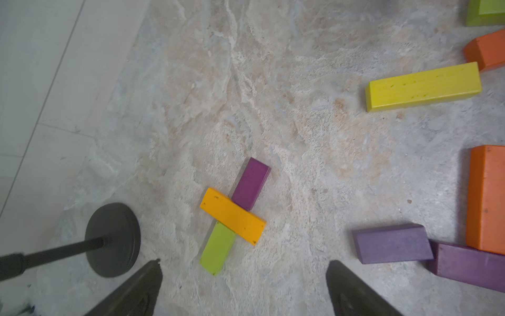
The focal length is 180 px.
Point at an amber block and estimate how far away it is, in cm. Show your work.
Position in the image: (232, 216)
Endpoints: (203, 198), (261, 234)
Apparent size = √((261 - 203)² + (234 - 198)²) = 68 px
True size ≈ 8.8 cm
Depth = focal length × true size / apparent size = 180 × 8.8 / 68 = 23.3 cm
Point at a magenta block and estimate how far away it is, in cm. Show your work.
Position in the image: (251, 184)
Endpoints: (239, 206), (261, 162)
Apparent size = √((261 - 239)² + (206 - 162)²) = 49 px
True size ≈ 5.9 cm
Depth = focal length × true size / apparent size = 180 × 5.9 / 49 = 21.7 cm
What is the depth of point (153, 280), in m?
0.085
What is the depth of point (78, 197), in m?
0.337
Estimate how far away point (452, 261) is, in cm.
16.1
